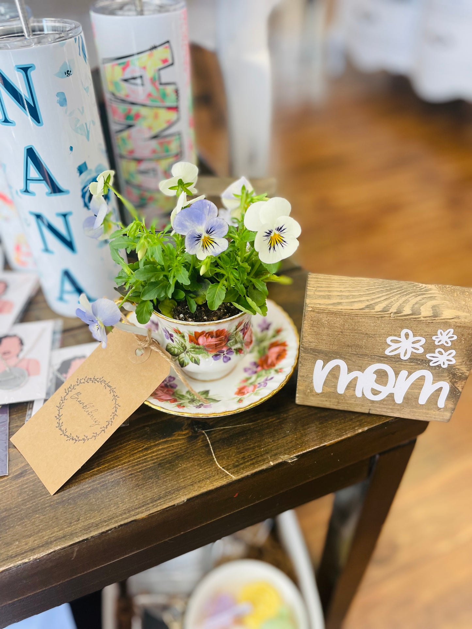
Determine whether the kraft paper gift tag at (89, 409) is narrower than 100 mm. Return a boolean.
True
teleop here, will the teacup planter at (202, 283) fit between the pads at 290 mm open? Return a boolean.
True
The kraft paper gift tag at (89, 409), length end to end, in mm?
Best guess, 99 mm.
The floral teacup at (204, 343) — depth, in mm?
Maybe 396 mm.
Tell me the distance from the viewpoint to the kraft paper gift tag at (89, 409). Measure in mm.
I'd estimate 397 mm.
